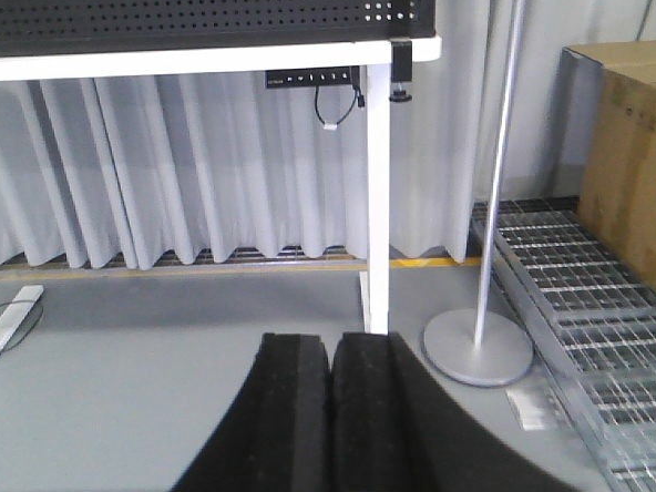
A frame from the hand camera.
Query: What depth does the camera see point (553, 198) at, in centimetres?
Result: 187.0 centimetres.
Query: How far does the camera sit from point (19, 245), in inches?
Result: 73.7 inches.
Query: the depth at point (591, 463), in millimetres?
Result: 1142 millimetres.
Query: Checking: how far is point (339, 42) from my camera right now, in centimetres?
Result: 81.3 centimetres.
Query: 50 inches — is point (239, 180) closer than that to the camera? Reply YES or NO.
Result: NO.
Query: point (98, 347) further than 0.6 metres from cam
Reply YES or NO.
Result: YES.
